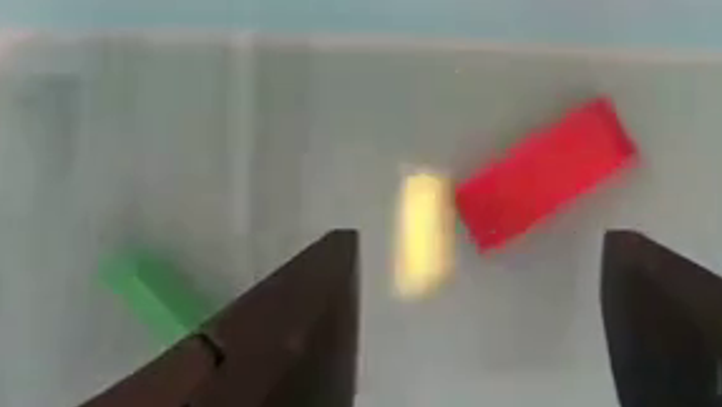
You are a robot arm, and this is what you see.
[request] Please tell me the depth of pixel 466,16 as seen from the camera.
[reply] Its depth is about 21.4 centimeters.
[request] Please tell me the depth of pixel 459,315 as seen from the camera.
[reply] Its depth is about 21.9 centimeters.
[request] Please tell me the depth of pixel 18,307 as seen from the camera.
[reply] Its depth is about 21.8 centimeters.
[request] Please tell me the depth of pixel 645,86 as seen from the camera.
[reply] Its depth is about 21.6 centimeters.
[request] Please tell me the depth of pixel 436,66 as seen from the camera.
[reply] Its depth is about 21.5 centimeters.
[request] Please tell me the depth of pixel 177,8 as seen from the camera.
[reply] Its depth is about 21.2 centimeters.
